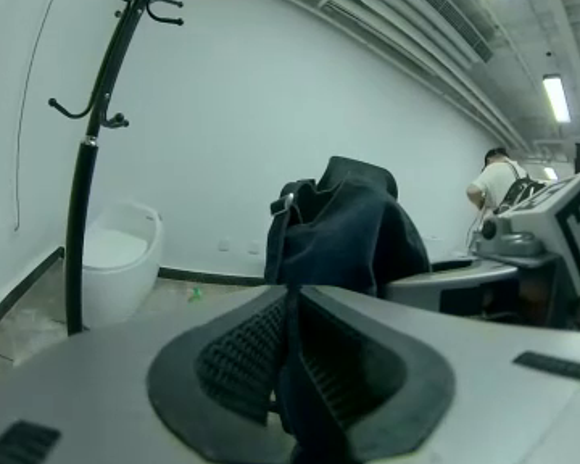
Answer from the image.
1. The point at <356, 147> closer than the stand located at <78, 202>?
No
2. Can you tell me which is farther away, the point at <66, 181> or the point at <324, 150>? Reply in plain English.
The point at <324, 150> is farther.
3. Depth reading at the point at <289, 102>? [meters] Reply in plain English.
1.81 meters from the camera.
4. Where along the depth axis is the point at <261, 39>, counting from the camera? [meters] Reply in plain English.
1.54 meters from the camera.
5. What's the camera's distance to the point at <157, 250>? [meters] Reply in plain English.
1.40 meters or so.
